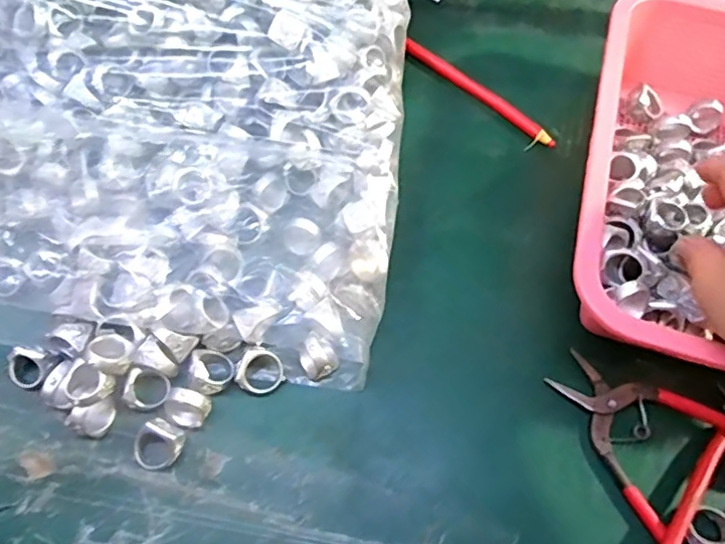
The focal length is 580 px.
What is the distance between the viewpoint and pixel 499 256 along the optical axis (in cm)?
40.2

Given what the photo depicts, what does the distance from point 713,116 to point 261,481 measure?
0.41 m

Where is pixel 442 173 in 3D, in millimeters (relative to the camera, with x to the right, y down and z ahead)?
(57, -71, 421)

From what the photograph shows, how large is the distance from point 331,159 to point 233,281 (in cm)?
10.1

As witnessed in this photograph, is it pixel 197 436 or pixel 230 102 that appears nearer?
pixel 197 436

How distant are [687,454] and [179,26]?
0.42 meters

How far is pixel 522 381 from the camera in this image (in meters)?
0.36

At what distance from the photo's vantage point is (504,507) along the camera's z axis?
33.2cm

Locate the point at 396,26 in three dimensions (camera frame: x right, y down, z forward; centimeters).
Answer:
(2.4, -17.7, 42.2)

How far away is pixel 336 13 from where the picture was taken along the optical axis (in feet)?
1.34

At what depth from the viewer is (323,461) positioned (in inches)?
13.22

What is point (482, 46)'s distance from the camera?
0.48m

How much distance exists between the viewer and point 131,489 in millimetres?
321

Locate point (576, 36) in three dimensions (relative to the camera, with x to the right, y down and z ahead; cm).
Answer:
(17.6, -19.4, 48.8)

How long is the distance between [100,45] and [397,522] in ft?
1.19

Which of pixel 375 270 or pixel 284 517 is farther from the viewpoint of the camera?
pixel 375 270

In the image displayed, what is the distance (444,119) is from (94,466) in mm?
331

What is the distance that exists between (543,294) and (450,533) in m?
0.16

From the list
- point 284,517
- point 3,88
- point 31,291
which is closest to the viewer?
point 284,517

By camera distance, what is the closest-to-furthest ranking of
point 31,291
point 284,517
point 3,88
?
point 284,517 < point 31,291 < point 3,88

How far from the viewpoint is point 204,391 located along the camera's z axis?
1.101ft

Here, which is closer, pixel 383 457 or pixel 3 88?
pixel 383 457

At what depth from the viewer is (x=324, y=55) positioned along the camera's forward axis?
0.38 meters
